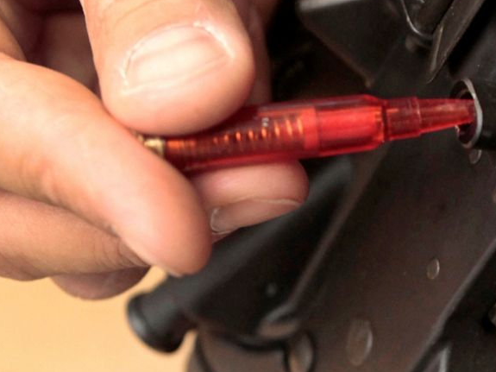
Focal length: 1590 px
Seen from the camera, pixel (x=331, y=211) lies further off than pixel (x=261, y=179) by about sixty-four millimetres.
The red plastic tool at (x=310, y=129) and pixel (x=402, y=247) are forty-seven millimetres apart.
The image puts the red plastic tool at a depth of two hundred sixty millimetres.
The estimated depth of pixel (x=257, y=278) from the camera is three hundred forty-two millimetres.
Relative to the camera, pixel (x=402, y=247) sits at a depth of two hundred ninety-eight millimetres.
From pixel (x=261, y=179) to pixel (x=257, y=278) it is eighty millimetres.
